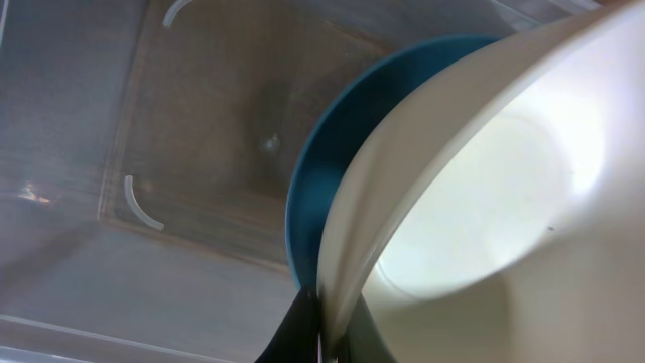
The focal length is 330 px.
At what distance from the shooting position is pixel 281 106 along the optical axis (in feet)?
0.67

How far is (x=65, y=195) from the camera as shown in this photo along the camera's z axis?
0.20 meters

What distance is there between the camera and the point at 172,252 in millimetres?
215

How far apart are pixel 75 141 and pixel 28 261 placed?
0.276 ft

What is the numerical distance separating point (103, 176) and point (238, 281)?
10.9 centimetres

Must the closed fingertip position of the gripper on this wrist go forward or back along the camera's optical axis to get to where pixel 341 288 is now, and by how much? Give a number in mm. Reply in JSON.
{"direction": "back", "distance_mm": 20}

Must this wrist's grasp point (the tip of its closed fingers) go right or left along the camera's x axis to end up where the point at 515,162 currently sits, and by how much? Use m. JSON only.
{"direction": "right", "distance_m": 0.092}

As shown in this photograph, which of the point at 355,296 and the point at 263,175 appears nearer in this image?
the point at 355,296

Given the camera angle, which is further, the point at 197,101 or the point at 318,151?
the point at 197,101

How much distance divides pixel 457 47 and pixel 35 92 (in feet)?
0.75

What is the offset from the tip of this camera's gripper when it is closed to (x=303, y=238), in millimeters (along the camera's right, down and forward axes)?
(-7, -8, 58)

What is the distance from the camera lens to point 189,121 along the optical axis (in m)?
0.20

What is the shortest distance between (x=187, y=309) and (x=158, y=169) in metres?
0.10

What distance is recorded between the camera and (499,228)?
0.539 ft

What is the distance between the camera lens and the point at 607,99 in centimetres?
12.9

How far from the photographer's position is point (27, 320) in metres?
0.21

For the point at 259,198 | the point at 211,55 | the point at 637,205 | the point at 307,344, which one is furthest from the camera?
the point at 259,198

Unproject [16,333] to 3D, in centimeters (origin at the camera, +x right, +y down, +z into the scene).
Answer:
(-19.9, 10.0, 21.3)

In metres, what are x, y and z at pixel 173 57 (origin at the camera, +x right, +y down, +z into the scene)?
(-0.086, -0.072, 0.191)

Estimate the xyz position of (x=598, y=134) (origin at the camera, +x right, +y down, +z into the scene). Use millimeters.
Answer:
(121, -20, 140)

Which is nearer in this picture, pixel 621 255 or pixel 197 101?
pixel 621 255

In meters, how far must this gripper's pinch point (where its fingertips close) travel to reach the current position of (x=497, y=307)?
0.12

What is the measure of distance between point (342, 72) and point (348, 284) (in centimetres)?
16.1

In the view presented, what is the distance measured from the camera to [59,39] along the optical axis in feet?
0.60

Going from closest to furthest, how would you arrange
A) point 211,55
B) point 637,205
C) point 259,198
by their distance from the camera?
1. point 637,205
2. point 211,55
3. point 259,198

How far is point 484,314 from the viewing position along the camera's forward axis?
166mm

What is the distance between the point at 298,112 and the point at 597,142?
152 millimetres
